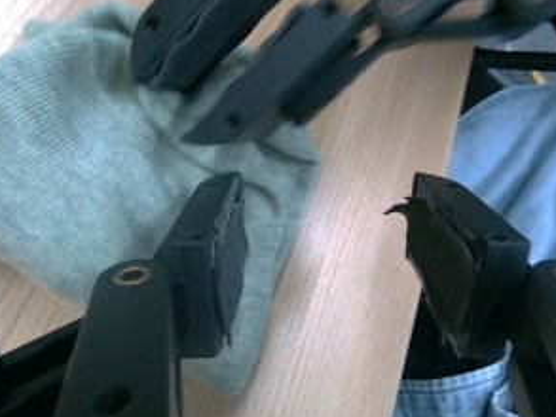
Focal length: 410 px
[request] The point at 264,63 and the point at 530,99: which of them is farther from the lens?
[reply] point at 530,99
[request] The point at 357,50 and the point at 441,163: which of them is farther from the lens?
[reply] point at 441,163
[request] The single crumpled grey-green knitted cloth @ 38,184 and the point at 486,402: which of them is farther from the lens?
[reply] point at 486,402
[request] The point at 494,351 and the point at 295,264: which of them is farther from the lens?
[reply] point at 295,264
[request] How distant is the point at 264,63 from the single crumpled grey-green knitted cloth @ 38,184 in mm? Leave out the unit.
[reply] 46
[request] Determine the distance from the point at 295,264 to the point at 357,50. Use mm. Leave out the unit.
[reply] 69
